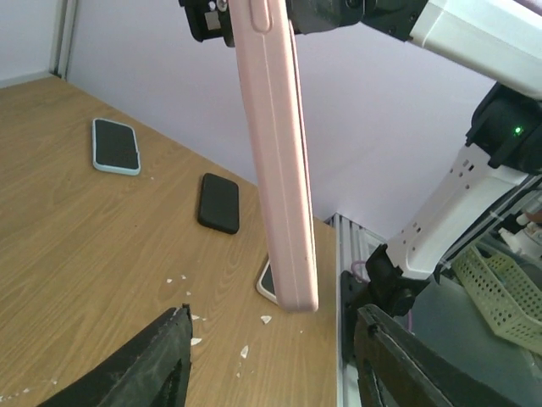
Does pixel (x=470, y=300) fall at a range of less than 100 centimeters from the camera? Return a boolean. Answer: true
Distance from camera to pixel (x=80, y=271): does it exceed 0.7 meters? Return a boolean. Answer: false
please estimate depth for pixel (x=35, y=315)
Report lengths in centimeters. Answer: 34.2 centimeters.
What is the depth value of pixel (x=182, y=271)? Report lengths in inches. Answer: The camera is 18.8 inches from pixel (x=182, y=271).
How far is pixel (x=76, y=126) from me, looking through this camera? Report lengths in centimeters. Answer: 60.4 centimeters.
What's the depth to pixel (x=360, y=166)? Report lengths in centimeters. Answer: I'd estimate 76.3 centimeters.
